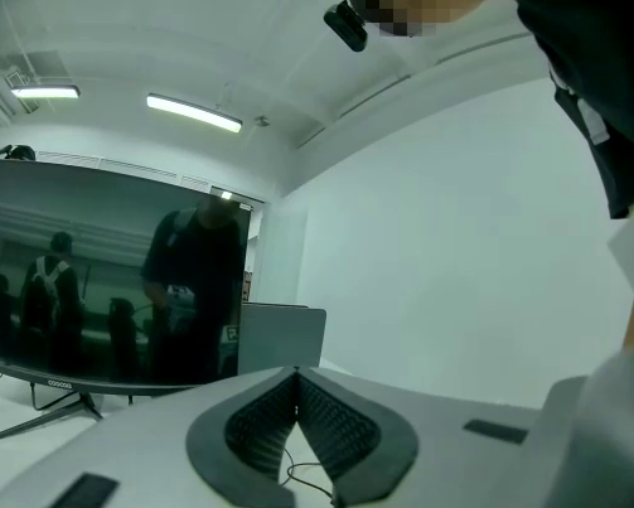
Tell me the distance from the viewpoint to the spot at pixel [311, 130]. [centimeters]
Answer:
293 cm.
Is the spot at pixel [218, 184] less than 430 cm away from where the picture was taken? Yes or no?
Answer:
Yes.
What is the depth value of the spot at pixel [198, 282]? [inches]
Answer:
11 in.
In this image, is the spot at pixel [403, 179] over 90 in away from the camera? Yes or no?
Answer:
No.
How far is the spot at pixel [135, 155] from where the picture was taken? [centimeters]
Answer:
174 cm.
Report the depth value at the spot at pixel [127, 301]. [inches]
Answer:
8 in.
